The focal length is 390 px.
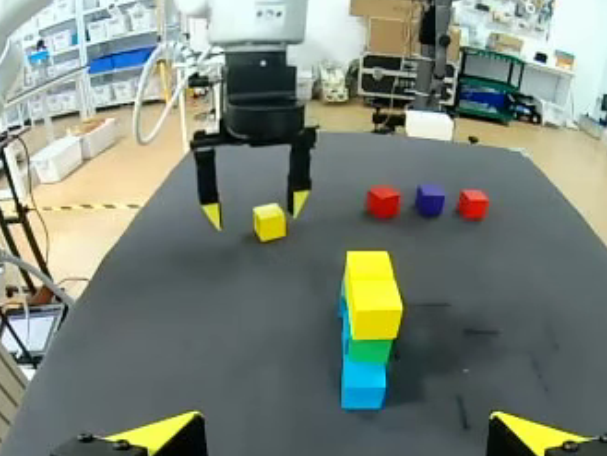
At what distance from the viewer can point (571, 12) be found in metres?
3.469

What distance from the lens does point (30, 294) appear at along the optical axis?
1.476 meters

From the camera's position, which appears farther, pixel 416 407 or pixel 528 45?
pixel 528 45

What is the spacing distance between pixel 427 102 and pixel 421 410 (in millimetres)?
2674

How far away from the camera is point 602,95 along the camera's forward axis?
388.9 centimetres

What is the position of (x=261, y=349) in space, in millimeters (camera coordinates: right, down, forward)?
(-38, 103, 321)

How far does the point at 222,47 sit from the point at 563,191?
2871 mm

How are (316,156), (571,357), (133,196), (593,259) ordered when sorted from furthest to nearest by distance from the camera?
(133,196) > (316,156) > (593,259) > (571,357)

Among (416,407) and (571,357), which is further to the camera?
(571,357)

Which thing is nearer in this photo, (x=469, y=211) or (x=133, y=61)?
(x=469, y=211)

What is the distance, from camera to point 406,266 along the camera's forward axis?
0.414 m

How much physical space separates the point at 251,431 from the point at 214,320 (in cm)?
12.2

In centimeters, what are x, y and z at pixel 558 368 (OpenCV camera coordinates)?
(22.9, 12.3, 28.2)

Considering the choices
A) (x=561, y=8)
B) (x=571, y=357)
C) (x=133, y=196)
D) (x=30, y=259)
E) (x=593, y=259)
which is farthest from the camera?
(x=561, y=8)

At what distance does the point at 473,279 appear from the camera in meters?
0.392

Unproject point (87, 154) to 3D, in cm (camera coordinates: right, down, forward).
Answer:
(-180.6, -66.1, 286.6)

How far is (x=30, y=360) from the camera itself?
801 mm

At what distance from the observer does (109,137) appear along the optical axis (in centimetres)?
308.7

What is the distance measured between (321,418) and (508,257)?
1.005 ft

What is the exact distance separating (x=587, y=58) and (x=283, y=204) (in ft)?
17.425

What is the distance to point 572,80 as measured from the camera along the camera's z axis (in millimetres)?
3916

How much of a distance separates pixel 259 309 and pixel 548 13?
16.871 feet

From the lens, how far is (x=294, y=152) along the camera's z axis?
425mm
